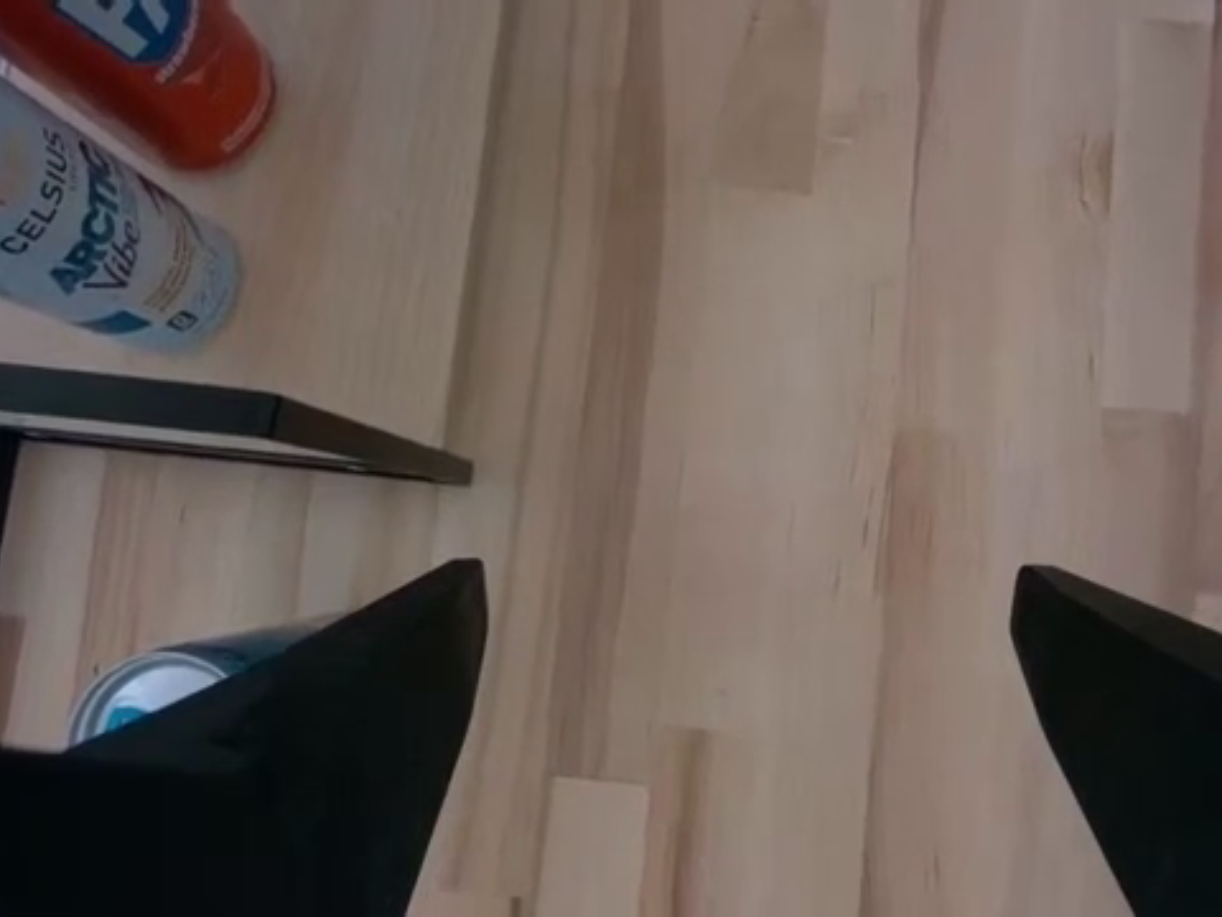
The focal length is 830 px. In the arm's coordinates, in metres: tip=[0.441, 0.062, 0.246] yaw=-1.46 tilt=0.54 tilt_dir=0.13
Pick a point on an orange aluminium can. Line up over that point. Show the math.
Orange aluminium can: at (159, 62)
Where the gripper would land: (733, 619)
Offset right in the picture ≈ -0.189 m
Offset up in the picture ≈ 0.179 m
Picture right, in the arm's axes = (cos(yaw), sin(yaw)) = (cos(-1.46), sin(-1.46)) = (0.111, -0.994)
Picture up, in the arm's axes = (-sin(yaw), cos(yaw)) = (0.994, 0.111)
Move = offset right × picture right + offset up × picture up = -0.189 × (0.111, -0.994) + 0.179 × (0.994, 0.111) = (0.157, 0.208) m
Target = tip + move = (0.441, 0.062) + (0.157, 0.208) = (0.598, 0.270) m
Length of the move = √(0.157² + 0.208²) = 0.261 m
Lined up before moving (within 0.02 m)? 0.261 ≥ 0.02, so no
